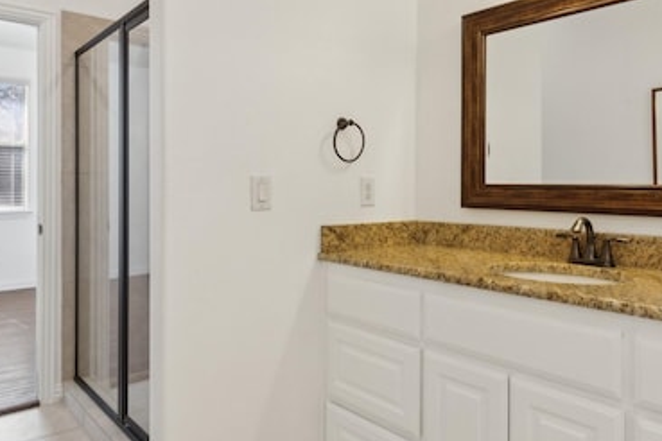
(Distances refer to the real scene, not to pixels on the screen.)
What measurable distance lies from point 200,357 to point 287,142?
76cm

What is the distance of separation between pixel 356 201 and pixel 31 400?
2.13m

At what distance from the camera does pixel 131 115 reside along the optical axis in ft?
7.79

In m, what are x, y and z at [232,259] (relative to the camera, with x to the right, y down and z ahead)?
(-0.32, 0.12, 1.79)

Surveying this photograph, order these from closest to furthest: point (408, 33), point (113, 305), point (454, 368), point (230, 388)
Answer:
1. point (454, 368)
2. point (230, 388)
3. point (408, 33)
4. point (113, 305)

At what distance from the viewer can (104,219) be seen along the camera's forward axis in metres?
2.68

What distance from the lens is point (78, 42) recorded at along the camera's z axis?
2.93 m

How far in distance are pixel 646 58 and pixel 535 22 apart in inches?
16.0

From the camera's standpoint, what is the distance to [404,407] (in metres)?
1.69

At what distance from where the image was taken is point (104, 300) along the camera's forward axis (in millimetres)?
2721

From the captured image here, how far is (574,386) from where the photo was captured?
1263 millimetres

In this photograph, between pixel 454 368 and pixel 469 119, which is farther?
pixel 469 119

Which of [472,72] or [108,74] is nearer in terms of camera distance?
[472,72]

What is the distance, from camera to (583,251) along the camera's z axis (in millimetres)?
1708

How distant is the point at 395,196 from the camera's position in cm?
223

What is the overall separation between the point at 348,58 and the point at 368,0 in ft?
0.88

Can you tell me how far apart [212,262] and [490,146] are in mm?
1103

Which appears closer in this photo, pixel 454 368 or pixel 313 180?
pixel 454 368

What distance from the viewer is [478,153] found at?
2042mm

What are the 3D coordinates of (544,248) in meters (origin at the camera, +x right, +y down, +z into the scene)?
(0.75, 0.09, 1.85)

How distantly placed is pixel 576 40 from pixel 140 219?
1820 mm

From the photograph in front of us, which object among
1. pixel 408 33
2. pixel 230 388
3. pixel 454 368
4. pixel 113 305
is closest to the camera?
pixel 454 368

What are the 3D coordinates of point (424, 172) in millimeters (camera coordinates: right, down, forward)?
(405, -207, 2278)
